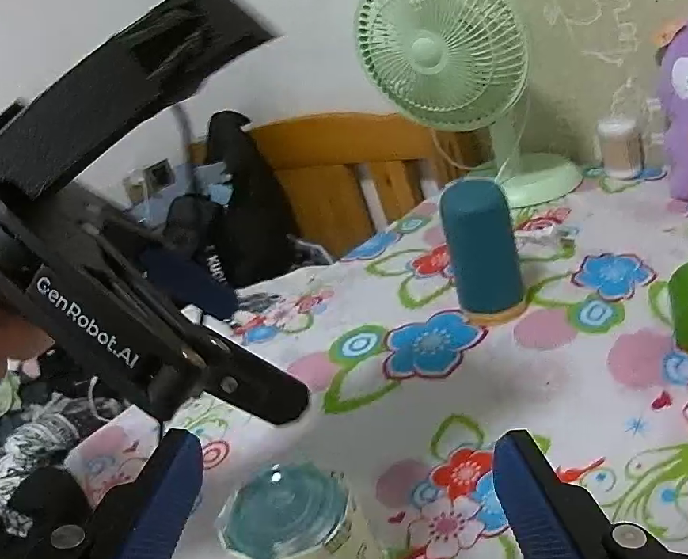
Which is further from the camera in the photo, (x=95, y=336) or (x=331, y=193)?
(x=331, y=193)

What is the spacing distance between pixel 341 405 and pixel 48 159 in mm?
297

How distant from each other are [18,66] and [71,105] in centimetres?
138.8

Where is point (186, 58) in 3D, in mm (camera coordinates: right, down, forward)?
(-39, -56, 109)

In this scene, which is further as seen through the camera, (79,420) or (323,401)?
(79,420)

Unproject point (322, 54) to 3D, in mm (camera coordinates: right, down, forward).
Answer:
(-43, -451, 902)

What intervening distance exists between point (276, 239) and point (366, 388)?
0.809 m

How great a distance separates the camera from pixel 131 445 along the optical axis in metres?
0.391

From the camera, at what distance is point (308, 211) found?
1164mm

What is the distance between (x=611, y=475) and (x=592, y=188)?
1.471 feet

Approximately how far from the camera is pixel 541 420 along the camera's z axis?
281mm

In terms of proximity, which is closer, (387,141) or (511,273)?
(511,273)

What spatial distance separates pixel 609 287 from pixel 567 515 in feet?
1.166

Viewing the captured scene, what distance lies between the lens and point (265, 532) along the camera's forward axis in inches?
7.55

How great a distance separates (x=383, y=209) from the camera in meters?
0.973

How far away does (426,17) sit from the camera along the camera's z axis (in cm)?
47.6

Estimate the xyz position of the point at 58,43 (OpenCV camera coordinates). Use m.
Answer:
(-0.807, -0.684, 1.096)

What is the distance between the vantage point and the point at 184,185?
1451 mm

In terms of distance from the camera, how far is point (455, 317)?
0.414m

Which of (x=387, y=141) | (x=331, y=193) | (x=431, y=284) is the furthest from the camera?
(x=331, y=193)

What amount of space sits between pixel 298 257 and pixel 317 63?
47.4cm

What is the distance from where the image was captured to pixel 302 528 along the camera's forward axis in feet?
0.617

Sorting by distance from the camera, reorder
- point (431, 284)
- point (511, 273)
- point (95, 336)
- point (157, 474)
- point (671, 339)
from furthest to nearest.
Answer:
point (431, 284) → point (511, 273) → point (671, 339) → point (95, 336) → point (157, 474)
